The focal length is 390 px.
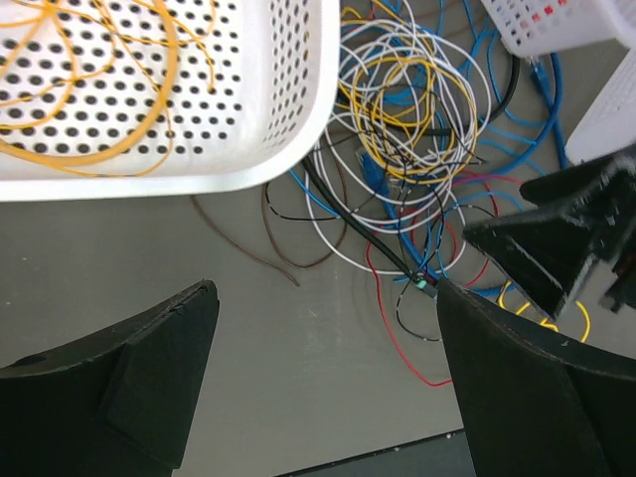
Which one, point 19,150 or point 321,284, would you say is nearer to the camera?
point 19,150

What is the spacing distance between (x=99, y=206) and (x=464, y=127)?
0.996ft

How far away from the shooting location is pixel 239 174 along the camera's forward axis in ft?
0.667

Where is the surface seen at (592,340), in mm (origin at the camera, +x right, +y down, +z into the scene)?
(291, 109, 414)

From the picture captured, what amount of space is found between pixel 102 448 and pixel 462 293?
10.5 centimetres

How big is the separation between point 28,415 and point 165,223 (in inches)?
8.98

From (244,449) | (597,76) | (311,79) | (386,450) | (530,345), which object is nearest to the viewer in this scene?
(530,345)

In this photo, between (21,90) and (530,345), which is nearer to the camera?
(530,345)

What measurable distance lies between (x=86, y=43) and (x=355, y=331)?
0.281 m

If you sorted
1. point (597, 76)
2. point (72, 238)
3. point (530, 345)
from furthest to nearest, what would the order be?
point (597, 76) → point (72, 238) → point (530, 345)

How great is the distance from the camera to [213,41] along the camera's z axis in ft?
0.913

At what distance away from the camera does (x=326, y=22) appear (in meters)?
0.221

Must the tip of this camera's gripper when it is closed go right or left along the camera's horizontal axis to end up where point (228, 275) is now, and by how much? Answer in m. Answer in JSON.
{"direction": "left", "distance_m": 0.071}

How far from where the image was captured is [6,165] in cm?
23.4

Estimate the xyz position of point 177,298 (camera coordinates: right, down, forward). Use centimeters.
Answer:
(-4.6, 1.9, 12.2)

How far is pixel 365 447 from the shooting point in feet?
1.049

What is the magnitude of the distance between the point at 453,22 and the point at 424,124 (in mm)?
109

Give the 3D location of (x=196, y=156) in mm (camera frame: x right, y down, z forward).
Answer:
(-90, -59, 274)

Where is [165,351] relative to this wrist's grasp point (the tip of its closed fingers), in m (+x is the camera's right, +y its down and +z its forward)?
(-0.043, 0.011, -0.047)

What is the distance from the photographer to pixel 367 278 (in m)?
0.323

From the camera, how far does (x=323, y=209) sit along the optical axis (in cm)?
31.1

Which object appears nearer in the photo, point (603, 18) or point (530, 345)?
point (530, 345)

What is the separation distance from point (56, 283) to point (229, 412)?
147mm

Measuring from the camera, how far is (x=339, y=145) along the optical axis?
1.036 ft

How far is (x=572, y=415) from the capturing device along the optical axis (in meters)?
0.066

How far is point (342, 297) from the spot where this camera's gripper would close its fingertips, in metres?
0.169

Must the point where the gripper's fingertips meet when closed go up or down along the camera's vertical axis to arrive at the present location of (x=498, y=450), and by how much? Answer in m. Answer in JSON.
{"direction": "down", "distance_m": 0.033}
